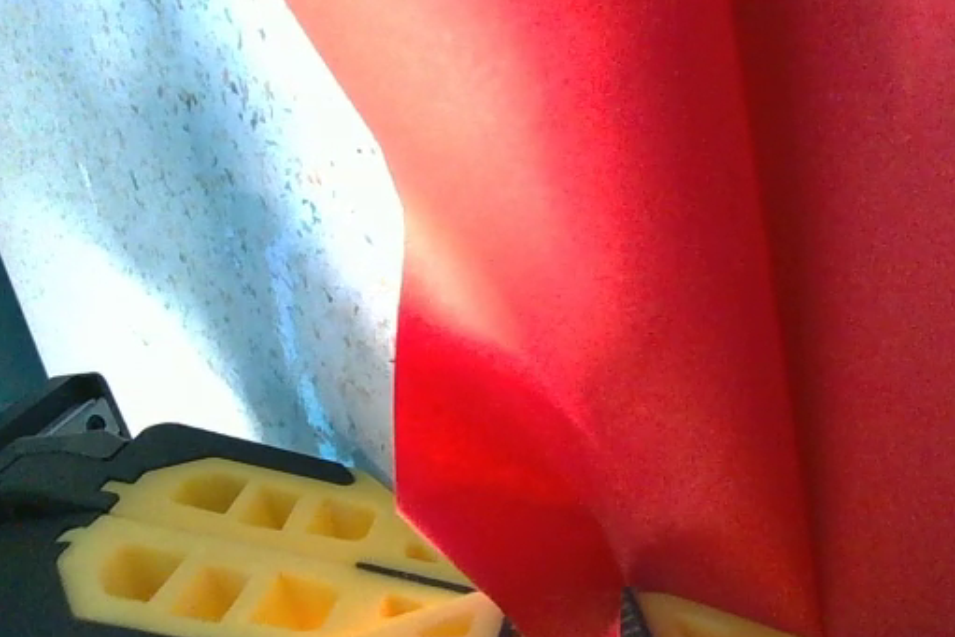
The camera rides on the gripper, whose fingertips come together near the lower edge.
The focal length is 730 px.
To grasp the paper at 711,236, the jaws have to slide right.
